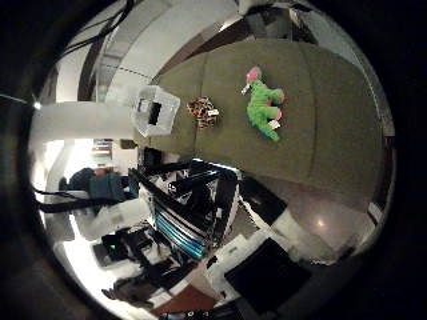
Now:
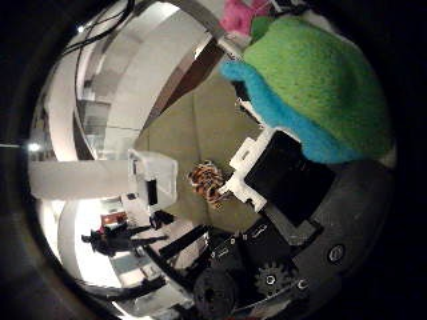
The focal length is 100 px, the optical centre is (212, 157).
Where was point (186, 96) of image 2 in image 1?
[202, 54]
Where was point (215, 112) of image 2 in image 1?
[221, 67]
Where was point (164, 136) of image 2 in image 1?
[174, 81]
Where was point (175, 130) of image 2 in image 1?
[185, 76]
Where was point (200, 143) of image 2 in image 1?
[203, 86]
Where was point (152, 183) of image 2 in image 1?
[158, 105]
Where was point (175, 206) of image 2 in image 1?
[167, 139]
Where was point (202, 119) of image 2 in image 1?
[210, 71]
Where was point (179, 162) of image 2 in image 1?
[182, 100]
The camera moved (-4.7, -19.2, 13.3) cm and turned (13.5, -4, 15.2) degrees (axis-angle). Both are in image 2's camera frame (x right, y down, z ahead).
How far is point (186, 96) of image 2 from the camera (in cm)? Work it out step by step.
In image 1: (202, 54)
Lens distortion: too large to triangulate
Depth by eye ≈ 51.2 cm
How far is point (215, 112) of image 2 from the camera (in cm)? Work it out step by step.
In image 1: (221, 67)
Lens distortion: too large to triangulate
Depth by eye ≈ 40.2 cm
